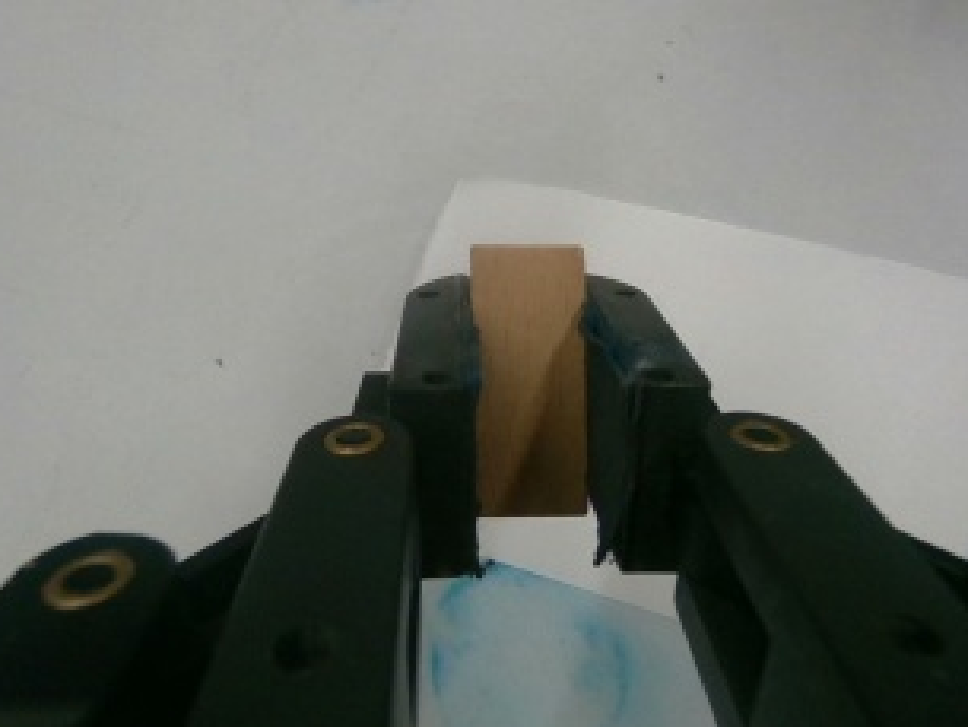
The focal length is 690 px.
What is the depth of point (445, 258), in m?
0.192
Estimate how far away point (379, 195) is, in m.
0.200
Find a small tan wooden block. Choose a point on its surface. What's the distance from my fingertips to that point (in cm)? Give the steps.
Where the fingertips would meet: at (516, 351), depth ≈ 10.8 cm
Small tan wooden block: at (525, 277), depth ≈ 10.0 cm
Ahead = object depth - fingertip depth = 10.0 - 10.8 = -0.8 cm
Right of the fingertips ≈ 0.1 cm
Down from the fingertips ≈ -1.0 cm
Total distance = sqrt(ahead^2 + right^2 + down^2) = sqrt((-0.8)^2 + 0.1^2 + (-1.0)^2) = 1.3 cm
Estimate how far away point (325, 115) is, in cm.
21.1
